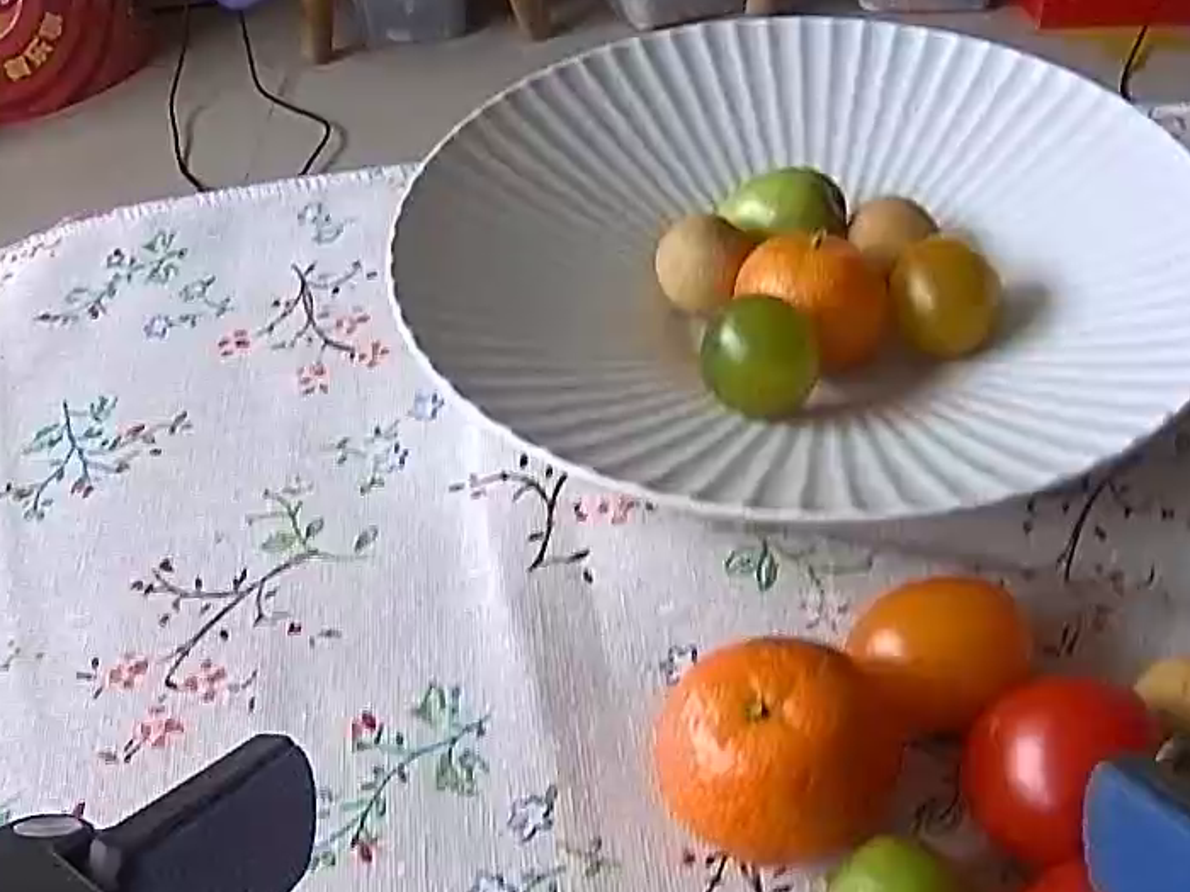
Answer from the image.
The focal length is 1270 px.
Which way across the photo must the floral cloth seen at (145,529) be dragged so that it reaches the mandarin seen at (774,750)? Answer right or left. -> Right.
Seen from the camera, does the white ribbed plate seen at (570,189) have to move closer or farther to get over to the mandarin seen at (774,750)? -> Closer.
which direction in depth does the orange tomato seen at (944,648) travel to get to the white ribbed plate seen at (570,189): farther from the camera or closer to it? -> Farther.
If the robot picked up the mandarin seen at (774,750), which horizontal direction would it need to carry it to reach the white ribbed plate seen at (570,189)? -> Left.
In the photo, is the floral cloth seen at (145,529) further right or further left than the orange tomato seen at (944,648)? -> Left.
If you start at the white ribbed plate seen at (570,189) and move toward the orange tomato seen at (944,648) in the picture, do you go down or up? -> Down.
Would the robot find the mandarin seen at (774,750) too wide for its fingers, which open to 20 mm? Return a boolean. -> True
